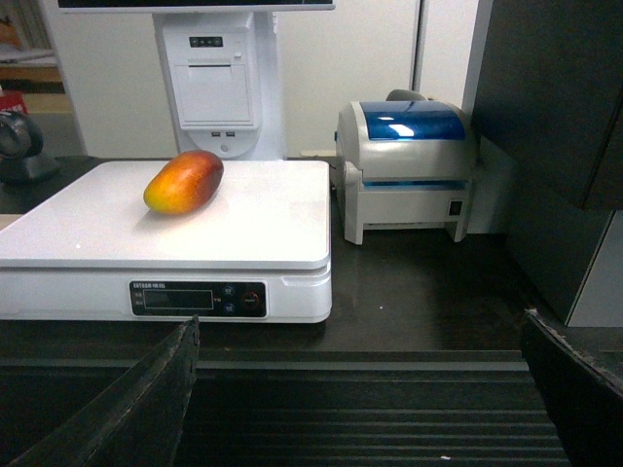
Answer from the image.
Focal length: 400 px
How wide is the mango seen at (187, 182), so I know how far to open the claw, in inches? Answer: roughly 2.3 inches
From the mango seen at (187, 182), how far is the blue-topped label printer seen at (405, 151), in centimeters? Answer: roughly 26.1 centimeters
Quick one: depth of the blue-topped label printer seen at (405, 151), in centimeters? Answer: roughly 49.0 centimeters
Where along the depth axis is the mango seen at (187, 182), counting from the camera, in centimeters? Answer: roughly 42.2 centimeters
